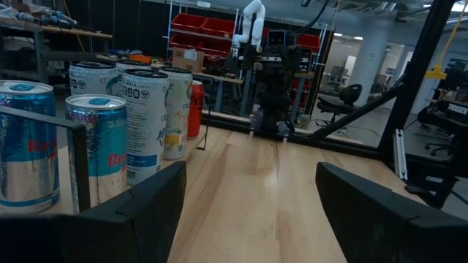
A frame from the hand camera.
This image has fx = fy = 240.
how far do the fingers have to go forward to get to the red can near 197,92
Roughly is fine. Answer: 16 inches
Gripper needs to face the tall blue canned beverage near 30,185. What's the shift across and up/down? Roughly is fine. Answer: left by 9 inches, down by 3 inches
Could you tell me how far to the left or right the red can near 197,92 is from the fingers? Roughly is fine. Answer: left by 4 inches
How far does the TCP still need to travel forward to reach the level of the tall blue canned beverage near 30,185? Roughly is fine. Answer: 4 inches
